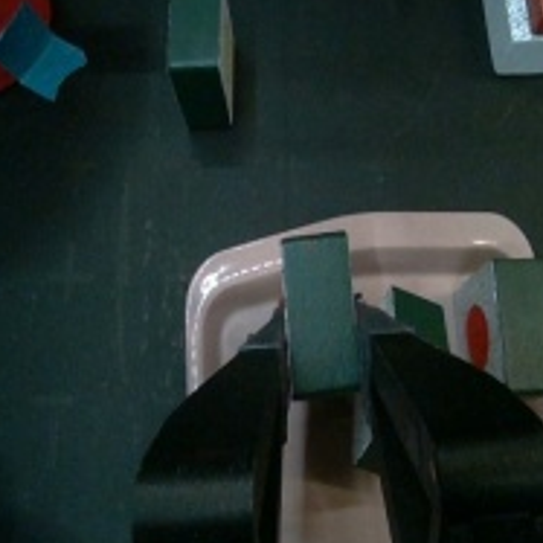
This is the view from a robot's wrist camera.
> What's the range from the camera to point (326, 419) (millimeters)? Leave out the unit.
183
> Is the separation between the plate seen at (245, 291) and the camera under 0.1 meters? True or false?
False
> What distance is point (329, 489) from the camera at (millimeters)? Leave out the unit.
178
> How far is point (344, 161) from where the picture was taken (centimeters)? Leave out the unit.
20.6
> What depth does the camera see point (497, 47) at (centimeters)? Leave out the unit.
20.8
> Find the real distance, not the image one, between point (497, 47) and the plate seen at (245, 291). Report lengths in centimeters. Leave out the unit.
14.9
